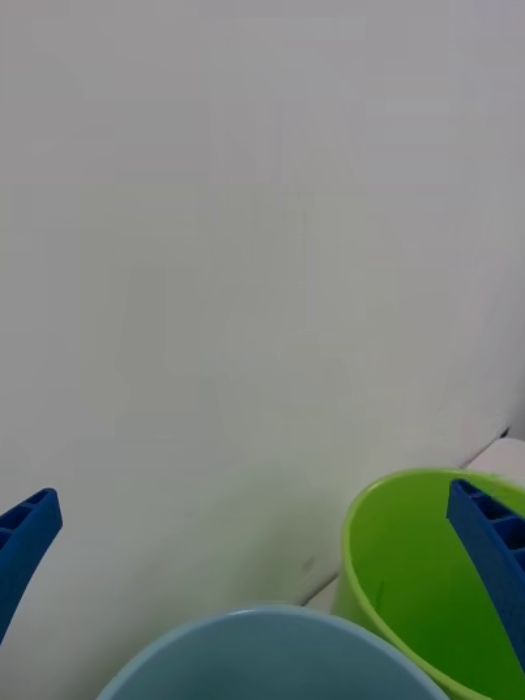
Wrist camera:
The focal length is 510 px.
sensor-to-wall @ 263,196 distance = 0.27 m
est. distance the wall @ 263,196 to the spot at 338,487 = 0.29 m
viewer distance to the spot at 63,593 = 0.28 m
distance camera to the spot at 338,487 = 0.47 m
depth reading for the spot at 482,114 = 0.39 m
